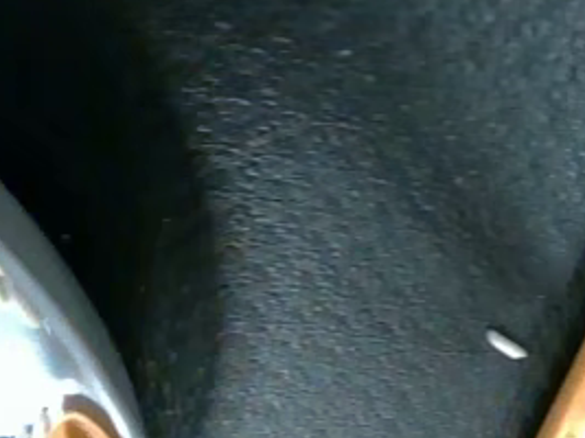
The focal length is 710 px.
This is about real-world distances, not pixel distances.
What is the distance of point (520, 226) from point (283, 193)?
1.24 inches

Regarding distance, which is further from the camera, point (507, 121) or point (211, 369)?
point (211, 369)

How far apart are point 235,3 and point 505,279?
0.051m

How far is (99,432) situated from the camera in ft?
0.327

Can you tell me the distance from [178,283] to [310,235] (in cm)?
2.0

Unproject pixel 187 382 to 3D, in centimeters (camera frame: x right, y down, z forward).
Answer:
(-1.6, 2.5, 10.9)

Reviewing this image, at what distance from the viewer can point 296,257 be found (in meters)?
0.096

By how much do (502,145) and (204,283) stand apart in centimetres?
4.4

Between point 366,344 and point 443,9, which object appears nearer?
point 443,9

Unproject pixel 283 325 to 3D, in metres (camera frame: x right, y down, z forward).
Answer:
(-0.001, 0.015, 0.102)

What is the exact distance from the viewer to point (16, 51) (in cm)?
8.2

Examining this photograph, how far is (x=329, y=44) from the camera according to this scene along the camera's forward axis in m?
0.080

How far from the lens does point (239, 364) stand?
10.7 cm

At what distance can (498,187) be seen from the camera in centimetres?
8.9

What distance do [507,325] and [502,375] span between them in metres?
0.010

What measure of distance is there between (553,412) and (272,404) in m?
0.044

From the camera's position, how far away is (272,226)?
3.67 inches

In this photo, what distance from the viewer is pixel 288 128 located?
0.086 meters

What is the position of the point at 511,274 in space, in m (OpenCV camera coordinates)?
(0.031, 0.008, 0.097)

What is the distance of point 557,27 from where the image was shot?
3.06 inches

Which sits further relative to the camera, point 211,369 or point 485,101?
point 211,369
